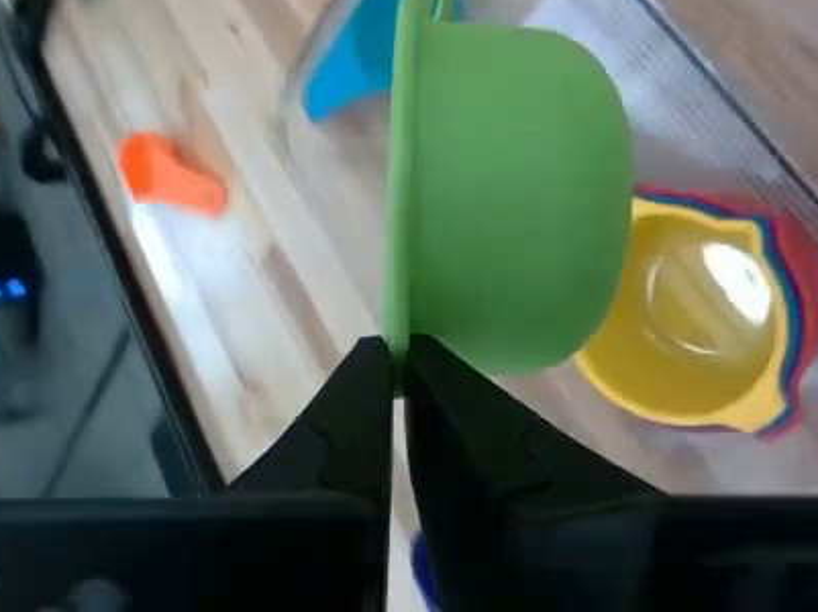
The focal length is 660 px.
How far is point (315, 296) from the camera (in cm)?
48.1
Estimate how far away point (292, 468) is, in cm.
6.3
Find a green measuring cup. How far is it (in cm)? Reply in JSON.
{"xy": [513, 139], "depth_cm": 10.3}
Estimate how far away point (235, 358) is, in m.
0.571
